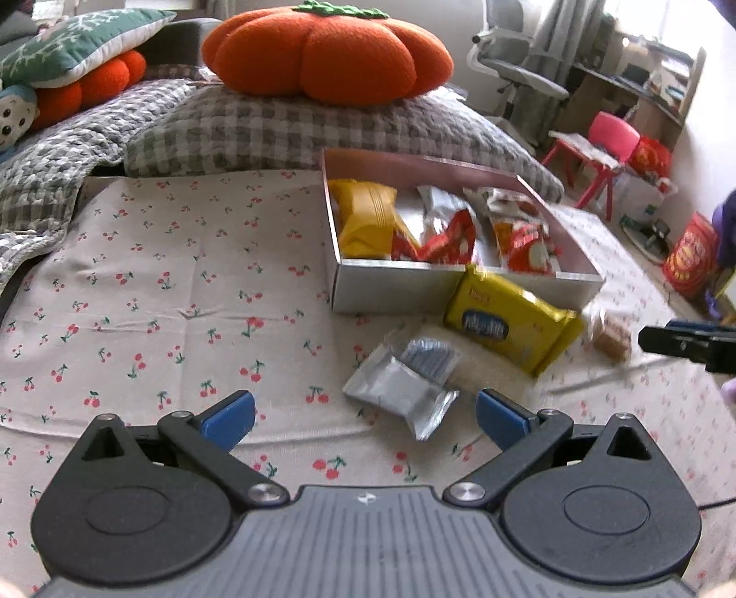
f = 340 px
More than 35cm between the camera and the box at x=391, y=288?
No.
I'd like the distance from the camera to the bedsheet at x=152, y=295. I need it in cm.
Maybe 22.7cm.
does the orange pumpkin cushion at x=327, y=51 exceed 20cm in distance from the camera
Yes.
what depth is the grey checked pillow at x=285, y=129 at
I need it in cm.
About 35.2cm from the camera.
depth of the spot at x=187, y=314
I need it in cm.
22.2cm from the camera.
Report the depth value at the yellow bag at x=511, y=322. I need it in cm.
Its depth is about 20.6cm.
